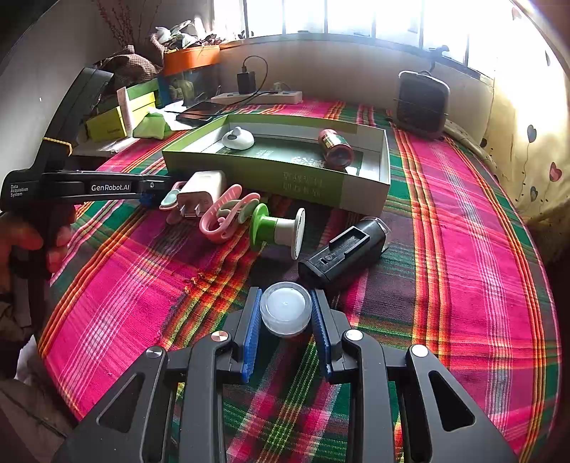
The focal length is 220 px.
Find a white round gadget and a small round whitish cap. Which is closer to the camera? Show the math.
White round gadget: at (238, 139), depth ≈ 26.4 cm
Small round whitish cap: at (285, 302), depth ≈ 11.0 cm
Comparison: 11.0 < 26.4
Answer: small round whitish cap
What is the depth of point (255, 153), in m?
0.262
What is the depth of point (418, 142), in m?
0.317
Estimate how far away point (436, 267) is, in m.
0.138
